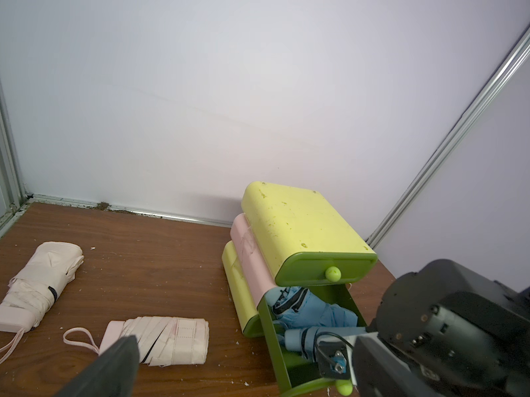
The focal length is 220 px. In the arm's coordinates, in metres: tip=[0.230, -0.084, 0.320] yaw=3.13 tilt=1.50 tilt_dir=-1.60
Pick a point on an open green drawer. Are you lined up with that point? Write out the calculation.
Open green drawer: pixel (276, 353)
Going straight down, the gripper lands: below the picture
Gap right in the picture ≈ 0.120 m
Gap up in the picture ≈ 0.120 m
Picture right, in the arm's axes = (cos(yaw), sin(yaw)) = (cos(3.13), sin(3.13)) = (-1.000, 0.012)
Picture up, in the arm's axes = (-sin(yaw), cos(yaw)) = (-0.012, -1.000)
Move = gap right × picture right + gap up × picture up = 0.120 × (-1.000, 0.012) + 0.120 × (-0.012, -1.000) = (-0.121, -0.119) m
Target = tip + move = (0.230, -0.084) + (-0.121, -0.119) = (0.109, -0.203) m
Length of the move = √((-0.121)² + (-0.119)²) = 0.170 m
Lined up (within 0.02 m)? 0.170 ≥ 0.02, so no
